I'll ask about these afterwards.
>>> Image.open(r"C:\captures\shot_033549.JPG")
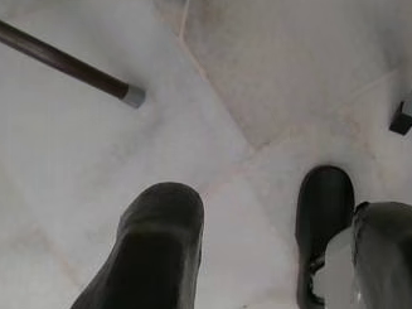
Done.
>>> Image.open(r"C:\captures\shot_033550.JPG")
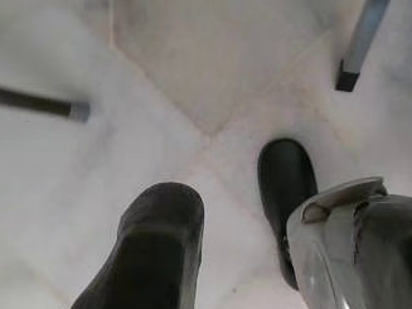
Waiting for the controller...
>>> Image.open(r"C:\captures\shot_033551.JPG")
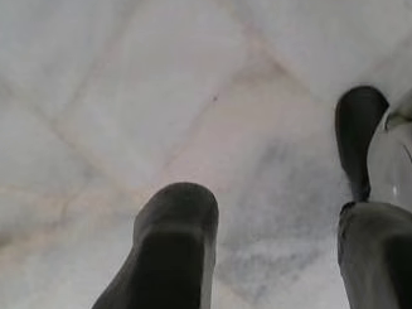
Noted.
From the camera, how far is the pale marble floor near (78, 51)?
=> about 66 cm
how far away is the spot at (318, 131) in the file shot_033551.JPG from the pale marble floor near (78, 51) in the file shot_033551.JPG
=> about 32 cm
